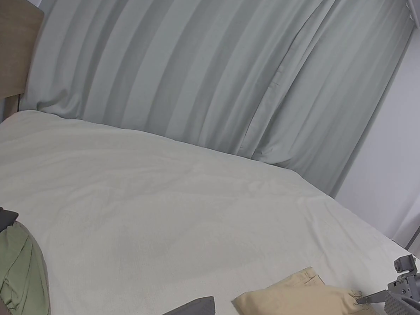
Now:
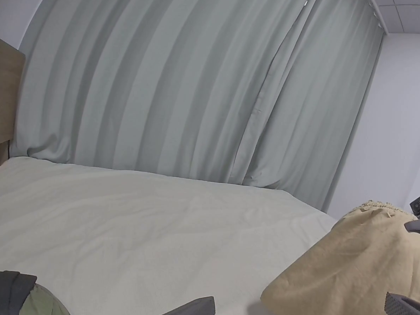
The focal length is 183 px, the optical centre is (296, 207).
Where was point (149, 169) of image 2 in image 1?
[158, 132]
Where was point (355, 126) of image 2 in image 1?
[374, 116]
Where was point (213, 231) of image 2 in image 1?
[213, 195]
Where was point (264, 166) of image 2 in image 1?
[275, 143]
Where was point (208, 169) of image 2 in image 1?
[218, 139]
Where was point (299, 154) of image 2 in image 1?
[312, 135]
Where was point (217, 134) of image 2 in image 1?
[231, 104]
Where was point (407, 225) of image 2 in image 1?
moved
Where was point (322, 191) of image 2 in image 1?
[332, 177]
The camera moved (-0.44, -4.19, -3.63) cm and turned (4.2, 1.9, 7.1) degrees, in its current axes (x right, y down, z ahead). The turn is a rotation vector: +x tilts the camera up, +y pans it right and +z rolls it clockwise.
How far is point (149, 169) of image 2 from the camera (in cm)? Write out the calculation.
Match in image 1: (158, 132)
Lens distortion: too large to triangulate
Estimated depth ≈ 86.1 cm
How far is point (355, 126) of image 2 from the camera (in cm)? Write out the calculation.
Match in image 1: (374, 116)
Lens distortion: too large to triangulate
Estimated depth ≈ 208.1 cm
